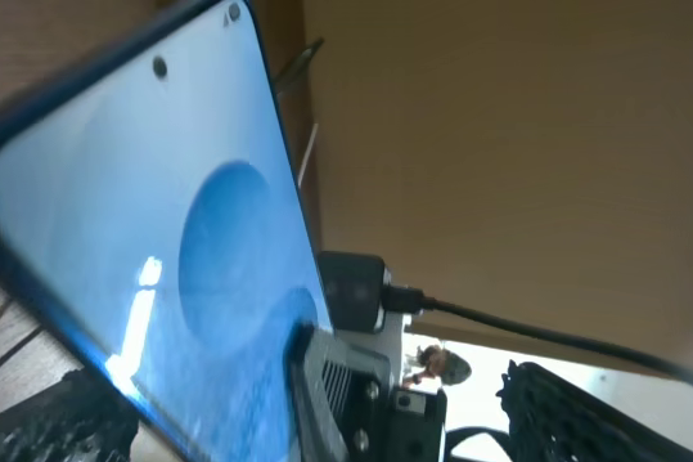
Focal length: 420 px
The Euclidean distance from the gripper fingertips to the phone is 2.4 inches.
